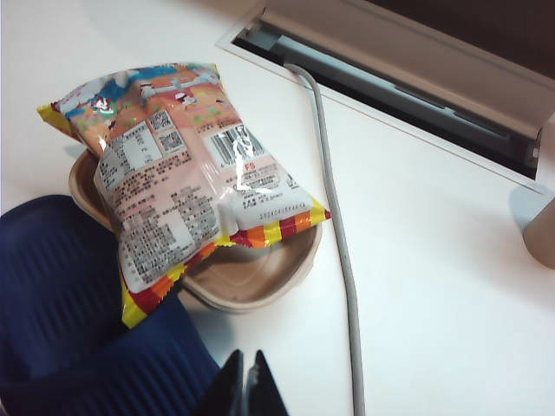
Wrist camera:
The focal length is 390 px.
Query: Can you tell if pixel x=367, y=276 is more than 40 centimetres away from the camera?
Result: no
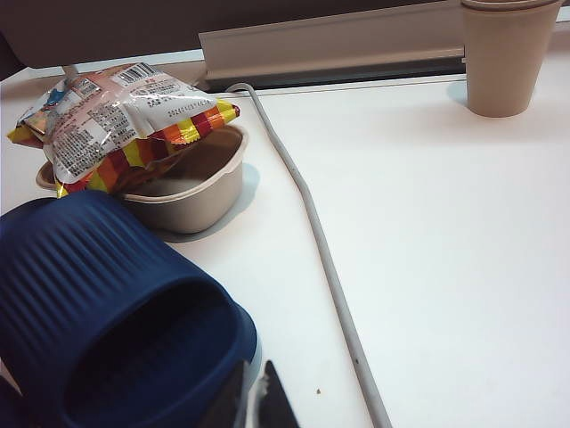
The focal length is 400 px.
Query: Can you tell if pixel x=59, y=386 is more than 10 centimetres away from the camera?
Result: yes
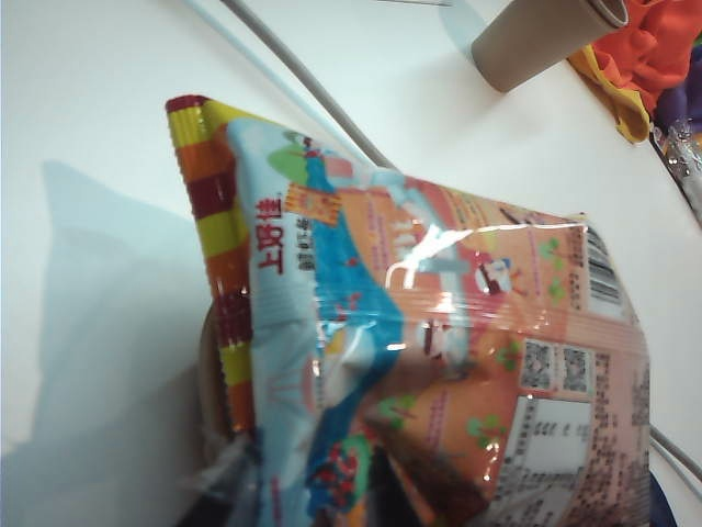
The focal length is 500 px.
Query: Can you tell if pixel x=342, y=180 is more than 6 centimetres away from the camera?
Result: yes
